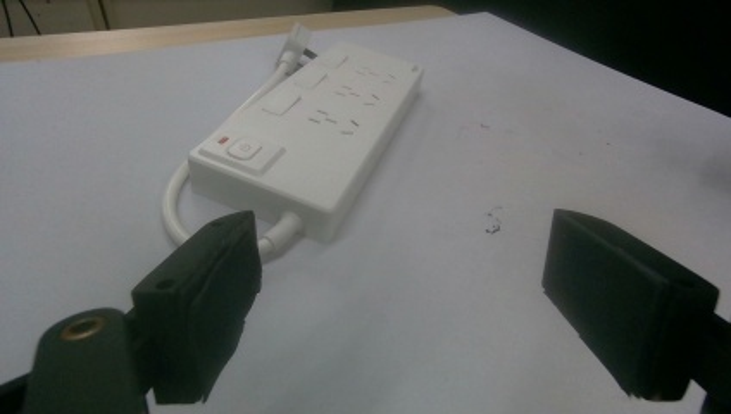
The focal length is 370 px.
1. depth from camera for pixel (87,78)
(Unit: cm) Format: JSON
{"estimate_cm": 26.8}
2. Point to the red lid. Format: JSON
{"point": null}
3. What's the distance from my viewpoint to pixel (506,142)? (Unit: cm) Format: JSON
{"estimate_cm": 31.5}
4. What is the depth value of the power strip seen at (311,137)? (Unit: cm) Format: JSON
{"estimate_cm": 22.7}
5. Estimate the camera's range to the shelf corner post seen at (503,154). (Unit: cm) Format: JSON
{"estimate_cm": null}
